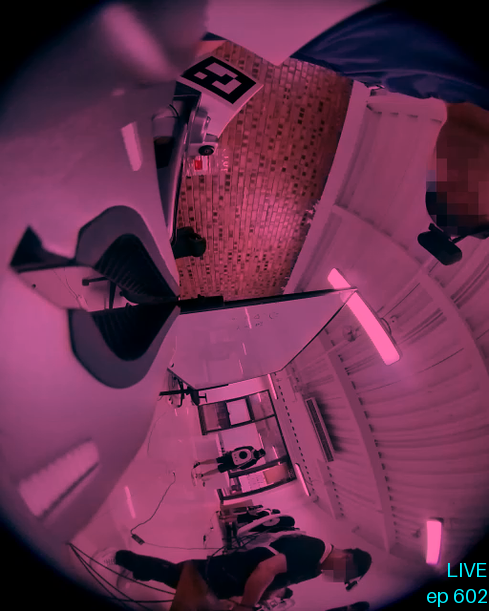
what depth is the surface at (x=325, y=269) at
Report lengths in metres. 1.87 m
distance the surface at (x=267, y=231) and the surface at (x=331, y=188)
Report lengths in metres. 0.86 m
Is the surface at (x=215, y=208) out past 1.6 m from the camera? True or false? False
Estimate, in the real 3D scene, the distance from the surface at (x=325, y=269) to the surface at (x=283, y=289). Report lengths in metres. 0.74 m
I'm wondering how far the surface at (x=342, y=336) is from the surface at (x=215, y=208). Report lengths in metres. 2.14 m
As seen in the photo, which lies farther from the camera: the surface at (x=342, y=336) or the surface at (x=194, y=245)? The surface at (x=342, y=336)
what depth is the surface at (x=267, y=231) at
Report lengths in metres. 1.45 m
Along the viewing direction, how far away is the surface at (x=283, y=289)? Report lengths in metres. 2.34 m
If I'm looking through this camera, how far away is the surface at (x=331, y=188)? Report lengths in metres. 1.15 m
